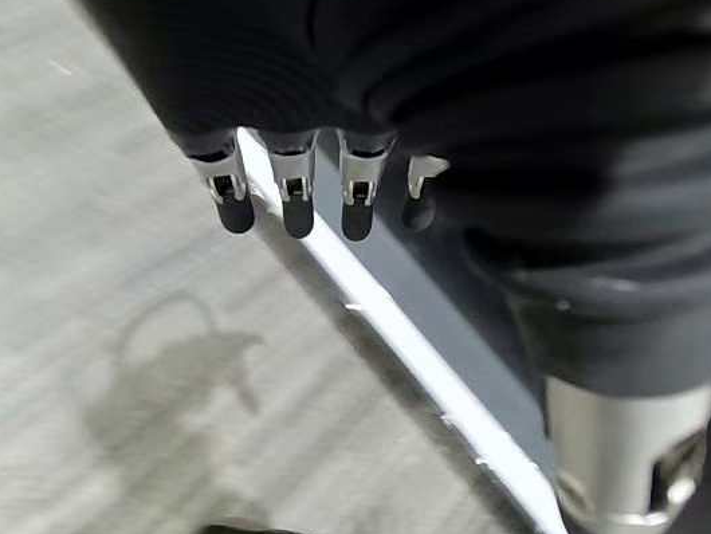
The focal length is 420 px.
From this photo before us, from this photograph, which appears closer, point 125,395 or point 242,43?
point 242,43

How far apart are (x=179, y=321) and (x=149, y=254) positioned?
0.360 feet

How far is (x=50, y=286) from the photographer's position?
556 mm

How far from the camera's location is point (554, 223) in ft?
0.192

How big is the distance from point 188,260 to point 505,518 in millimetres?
612

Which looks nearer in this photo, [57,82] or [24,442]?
[24,442]

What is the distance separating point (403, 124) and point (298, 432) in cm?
57.6

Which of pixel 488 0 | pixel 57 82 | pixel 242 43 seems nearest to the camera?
pixel 488 0

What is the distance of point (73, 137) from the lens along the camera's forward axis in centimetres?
63.5

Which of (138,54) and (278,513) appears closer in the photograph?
(138,54)

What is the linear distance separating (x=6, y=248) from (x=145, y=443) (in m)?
0.326

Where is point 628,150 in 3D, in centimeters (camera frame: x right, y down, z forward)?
(3.2, -1.4, 5.0)

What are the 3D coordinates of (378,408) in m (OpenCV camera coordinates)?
(0.035, 0.214, 0.617)

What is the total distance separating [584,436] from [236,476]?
1.812 ft

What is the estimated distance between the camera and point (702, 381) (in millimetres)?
72

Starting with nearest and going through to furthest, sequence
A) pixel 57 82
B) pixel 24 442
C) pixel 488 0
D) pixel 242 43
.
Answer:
1. pixel 488 0
2. pixel 242 43
3. pixel 24 442
4. pixel 57 82

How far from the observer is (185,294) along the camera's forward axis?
0.597 meters

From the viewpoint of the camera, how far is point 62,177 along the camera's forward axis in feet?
2.000

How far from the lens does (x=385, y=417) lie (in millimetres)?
615

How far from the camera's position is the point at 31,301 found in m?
0.545

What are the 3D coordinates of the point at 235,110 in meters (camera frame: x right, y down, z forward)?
(-0.025, -0.032, 0.086)

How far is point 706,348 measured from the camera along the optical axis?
6.6cm

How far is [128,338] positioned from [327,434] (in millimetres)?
307
